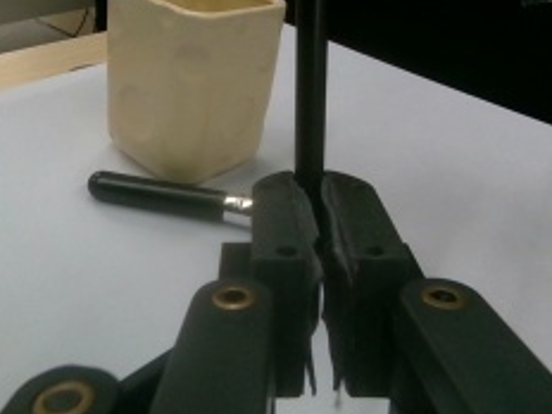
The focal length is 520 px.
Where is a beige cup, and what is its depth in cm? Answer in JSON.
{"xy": [193, 22], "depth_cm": 25.4}
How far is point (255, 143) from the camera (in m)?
0.339
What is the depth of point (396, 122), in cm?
44.4
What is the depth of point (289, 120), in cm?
41.7
